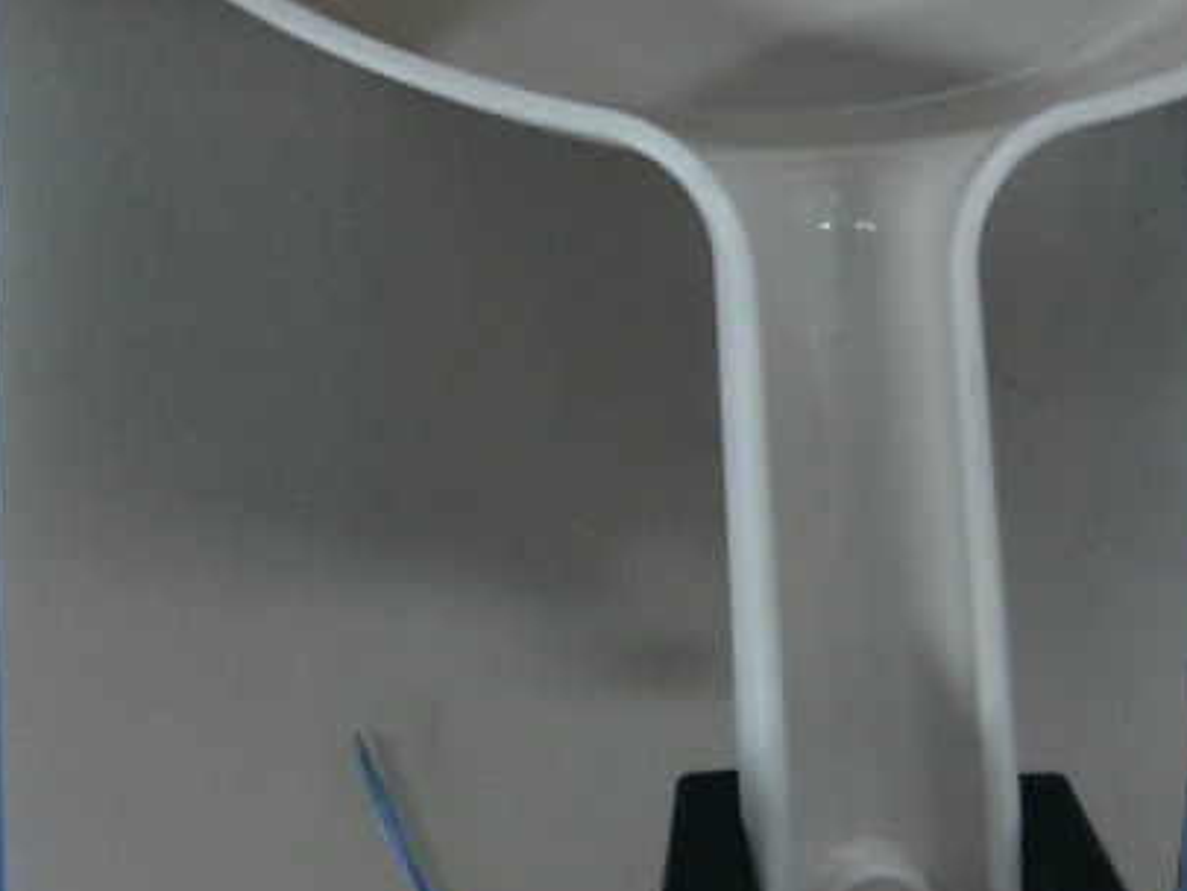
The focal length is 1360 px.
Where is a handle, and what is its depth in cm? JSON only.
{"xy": [880, 769], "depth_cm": 15.2}
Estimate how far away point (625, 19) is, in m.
0.22
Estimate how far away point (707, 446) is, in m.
0.25
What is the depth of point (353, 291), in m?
0.24
